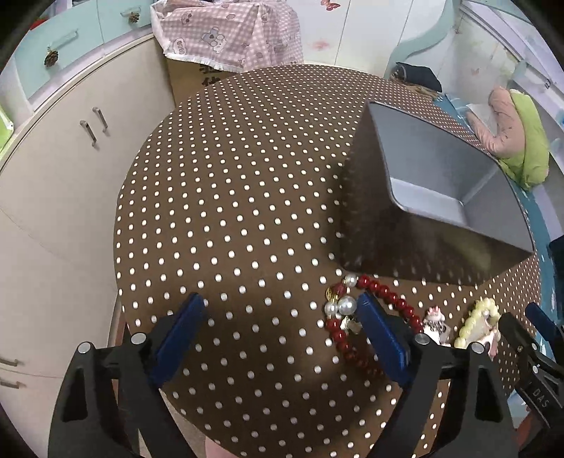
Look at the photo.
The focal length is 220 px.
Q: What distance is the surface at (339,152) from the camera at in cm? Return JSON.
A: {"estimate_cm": 19.1}
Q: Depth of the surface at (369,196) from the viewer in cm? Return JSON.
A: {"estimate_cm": 9.9}
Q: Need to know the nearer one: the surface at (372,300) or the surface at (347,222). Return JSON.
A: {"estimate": "surface at (372,300)"}
